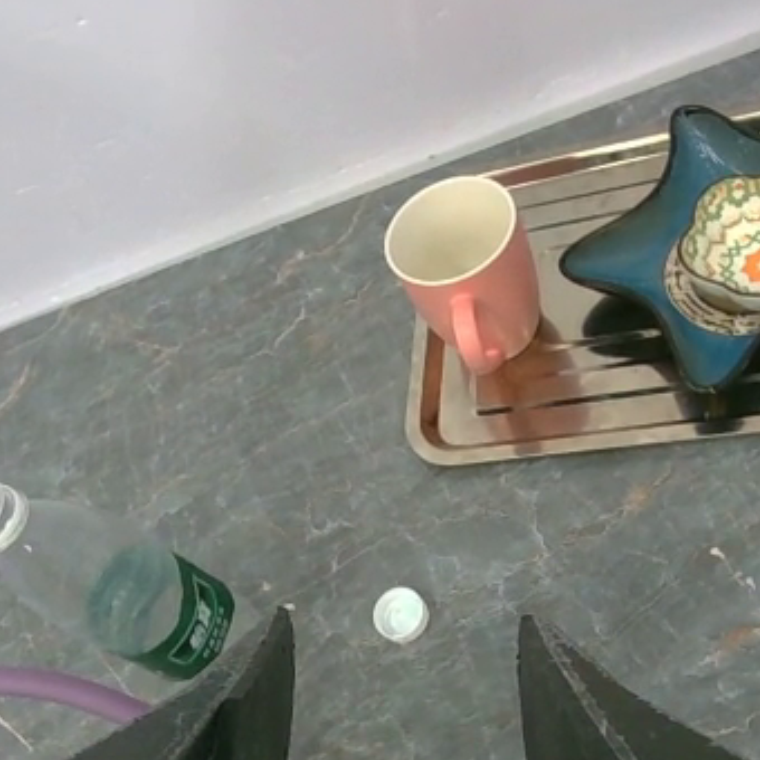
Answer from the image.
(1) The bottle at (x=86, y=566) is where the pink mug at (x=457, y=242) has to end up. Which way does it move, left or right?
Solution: left
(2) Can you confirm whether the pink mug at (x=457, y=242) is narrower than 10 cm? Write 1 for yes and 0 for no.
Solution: 1
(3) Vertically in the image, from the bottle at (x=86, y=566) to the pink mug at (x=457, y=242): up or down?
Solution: up
